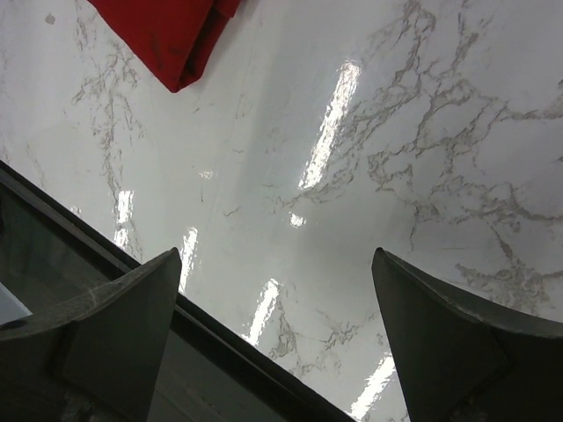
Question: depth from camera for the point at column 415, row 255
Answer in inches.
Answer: 6.1 in

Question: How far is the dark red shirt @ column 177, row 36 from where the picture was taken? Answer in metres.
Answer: 0.167 m

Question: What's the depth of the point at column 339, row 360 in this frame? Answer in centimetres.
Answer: 18.9 cm

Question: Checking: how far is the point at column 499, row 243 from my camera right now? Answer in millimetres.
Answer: 137 mm

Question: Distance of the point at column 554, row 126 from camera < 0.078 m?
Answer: nope

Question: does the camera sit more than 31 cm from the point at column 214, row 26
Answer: nope

